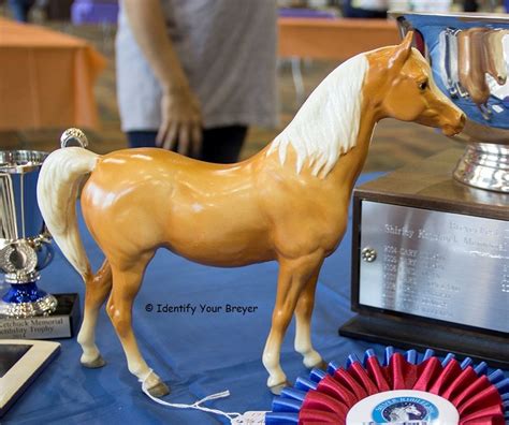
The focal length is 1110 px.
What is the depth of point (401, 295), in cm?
85.5
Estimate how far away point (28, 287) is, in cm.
86.5
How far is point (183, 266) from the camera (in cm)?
100.7
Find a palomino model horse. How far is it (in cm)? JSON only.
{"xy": [237, 201], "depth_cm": 71.7}
